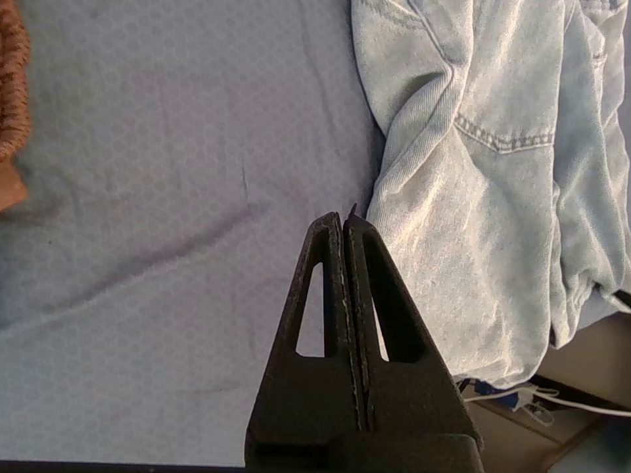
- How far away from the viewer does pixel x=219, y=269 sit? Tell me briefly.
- In camera coordinates, pixel x=219, y=269 has a depth of 266 mm.
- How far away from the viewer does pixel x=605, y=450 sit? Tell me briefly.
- In camera coordinates, pixel x=605, y=450 has a depth of 1109 mm.
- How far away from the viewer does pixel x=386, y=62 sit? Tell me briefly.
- In camera coordinates, pixel x=386, y=62 has a depth of 300 mm.
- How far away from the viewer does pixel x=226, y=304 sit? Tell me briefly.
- In camera coordinates, pixel x=226, y=304 has a depth of 271 mm.
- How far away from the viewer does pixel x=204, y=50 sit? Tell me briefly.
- In camera coordinates, pixel x=204, y=50 has a depth of 246 mm.
